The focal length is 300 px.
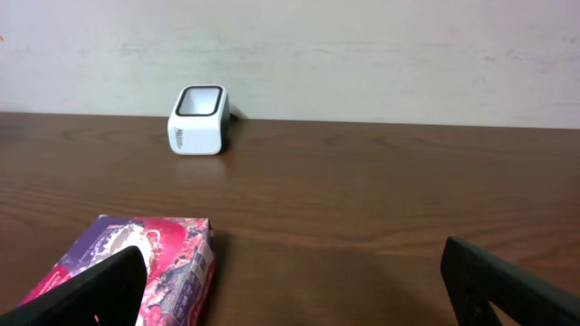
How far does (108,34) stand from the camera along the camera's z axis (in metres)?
0.575

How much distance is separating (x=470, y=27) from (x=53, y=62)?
2.691ft

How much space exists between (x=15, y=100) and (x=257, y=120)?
580 mm

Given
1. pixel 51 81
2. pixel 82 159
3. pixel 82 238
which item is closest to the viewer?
pixel 82 238

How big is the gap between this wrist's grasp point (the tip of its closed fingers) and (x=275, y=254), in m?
0.226

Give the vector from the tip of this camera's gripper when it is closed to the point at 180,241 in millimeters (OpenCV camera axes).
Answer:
(-91, 33, 155)

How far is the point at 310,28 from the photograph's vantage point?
523 mm

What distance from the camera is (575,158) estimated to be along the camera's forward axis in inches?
18.03

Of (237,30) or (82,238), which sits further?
(237,30)

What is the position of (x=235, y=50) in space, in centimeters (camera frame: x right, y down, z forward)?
(-9.9, -21.3, 55.9)

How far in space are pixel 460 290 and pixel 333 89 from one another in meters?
0.521

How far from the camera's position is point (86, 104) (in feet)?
2.172

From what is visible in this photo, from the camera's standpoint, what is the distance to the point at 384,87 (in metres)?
0.558

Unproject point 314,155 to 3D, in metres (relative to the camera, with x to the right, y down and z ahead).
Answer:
(0.044, -0.011, 0.489)

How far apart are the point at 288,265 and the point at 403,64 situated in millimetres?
424

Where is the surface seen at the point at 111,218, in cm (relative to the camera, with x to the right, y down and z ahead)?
(-16.7, 5.4, 27.7)

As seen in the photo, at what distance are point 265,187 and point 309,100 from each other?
0.818 ft

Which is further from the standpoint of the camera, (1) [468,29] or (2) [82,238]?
(1) [468,29]

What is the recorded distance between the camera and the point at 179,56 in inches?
22.81

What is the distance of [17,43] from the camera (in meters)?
0.610

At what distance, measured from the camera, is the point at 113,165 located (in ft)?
1.558

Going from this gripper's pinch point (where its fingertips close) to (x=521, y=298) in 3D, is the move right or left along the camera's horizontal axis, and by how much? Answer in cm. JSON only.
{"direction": "right", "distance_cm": 5.0}

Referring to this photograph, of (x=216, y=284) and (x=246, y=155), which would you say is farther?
(x=246, y=155)

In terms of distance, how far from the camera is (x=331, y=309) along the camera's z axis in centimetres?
25.8

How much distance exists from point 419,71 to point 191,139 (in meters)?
0.421

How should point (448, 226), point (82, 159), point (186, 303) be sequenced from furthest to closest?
point (82, 159) → point (448, 226) → point (186, 303)

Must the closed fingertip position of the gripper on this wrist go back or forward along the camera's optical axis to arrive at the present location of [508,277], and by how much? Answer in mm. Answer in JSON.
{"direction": "back", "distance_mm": 29}
